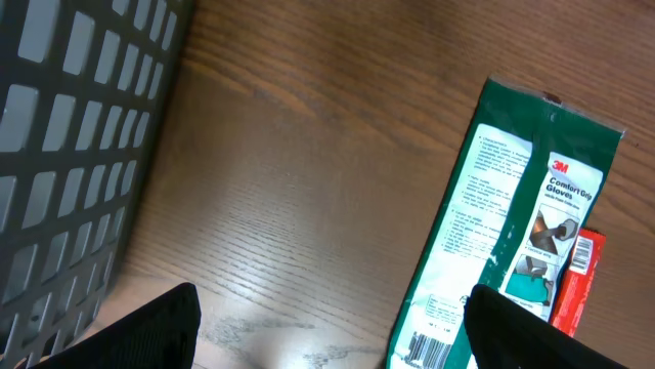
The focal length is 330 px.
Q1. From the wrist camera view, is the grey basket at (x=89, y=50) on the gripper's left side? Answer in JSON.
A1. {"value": true}

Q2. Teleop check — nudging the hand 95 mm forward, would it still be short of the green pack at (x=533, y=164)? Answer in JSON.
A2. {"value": true}

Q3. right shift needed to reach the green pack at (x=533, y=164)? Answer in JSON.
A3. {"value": true}

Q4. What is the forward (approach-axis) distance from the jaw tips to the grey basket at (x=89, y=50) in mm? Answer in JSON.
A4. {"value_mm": 92}

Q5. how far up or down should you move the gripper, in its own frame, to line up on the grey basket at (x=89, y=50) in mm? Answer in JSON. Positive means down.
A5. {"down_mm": -61}

